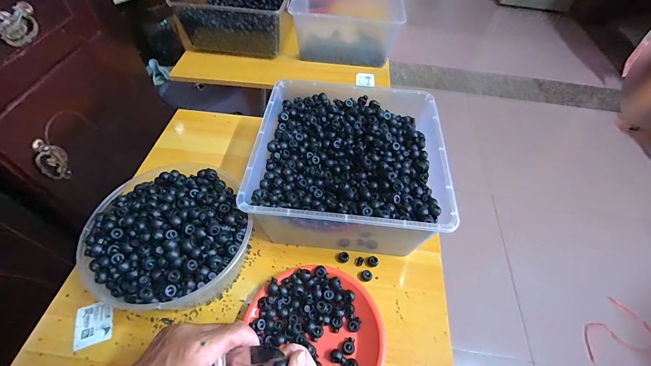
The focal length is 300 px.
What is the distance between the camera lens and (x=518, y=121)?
139.0cm

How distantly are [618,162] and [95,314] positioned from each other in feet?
5.614

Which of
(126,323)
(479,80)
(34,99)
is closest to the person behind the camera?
(126,323)

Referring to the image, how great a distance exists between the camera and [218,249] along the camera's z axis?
1.367 ft

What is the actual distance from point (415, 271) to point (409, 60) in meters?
1.840

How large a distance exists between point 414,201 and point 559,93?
1547 mm

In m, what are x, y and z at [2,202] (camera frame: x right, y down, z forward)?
(-0.547, 0.034, 0.505)

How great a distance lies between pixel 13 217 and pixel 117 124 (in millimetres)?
276

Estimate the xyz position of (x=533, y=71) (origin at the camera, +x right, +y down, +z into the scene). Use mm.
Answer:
(1151, -614, 1650)

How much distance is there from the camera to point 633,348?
2.594 ft

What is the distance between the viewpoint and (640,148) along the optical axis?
121.9 cm

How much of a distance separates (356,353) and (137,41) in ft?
5.041

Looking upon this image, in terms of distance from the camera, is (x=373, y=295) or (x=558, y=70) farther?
(x=558, y=70)

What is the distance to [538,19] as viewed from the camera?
178.7cm

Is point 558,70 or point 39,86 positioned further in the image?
point 558,70

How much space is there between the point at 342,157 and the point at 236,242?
0.232 m

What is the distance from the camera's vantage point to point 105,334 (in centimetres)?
42.6

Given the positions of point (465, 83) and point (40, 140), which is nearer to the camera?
point (40, 140)

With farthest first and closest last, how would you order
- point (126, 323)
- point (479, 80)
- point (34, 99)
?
point (479, 80)
point (34, 99)
point (126, 323)

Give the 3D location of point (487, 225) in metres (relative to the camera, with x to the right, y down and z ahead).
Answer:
(0.596, 0.158, 1.097)

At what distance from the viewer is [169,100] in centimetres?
103.4

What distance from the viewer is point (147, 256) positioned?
39.3cm

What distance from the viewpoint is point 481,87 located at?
59.43 inches
